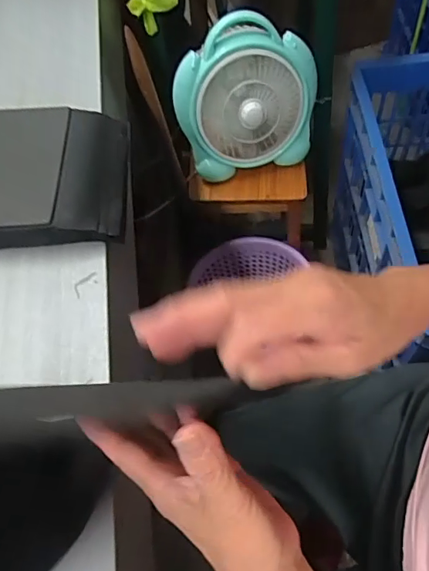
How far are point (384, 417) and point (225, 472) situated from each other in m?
0.313

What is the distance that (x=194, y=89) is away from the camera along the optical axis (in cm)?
79.8

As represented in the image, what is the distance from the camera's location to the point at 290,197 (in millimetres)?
897

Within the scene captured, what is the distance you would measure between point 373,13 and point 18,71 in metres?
1.131

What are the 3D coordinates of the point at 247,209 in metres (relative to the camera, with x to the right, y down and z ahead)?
(0.079, -0.126, 0.926)

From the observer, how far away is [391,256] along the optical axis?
0.801 meters

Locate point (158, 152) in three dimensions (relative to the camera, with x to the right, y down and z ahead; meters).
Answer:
(-0.088, -0.229, 0.951)

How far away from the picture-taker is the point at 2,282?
475 mm

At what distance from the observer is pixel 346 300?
242 millimetres

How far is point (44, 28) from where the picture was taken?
93.1 centimetres

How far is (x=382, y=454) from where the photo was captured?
0.464m

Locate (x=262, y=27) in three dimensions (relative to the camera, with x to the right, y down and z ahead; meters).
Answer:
(0.088, -0.372, 0.775)

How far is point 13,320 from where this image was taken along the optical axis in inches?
17.75

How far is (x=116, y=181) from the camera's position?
51.5 centimetres
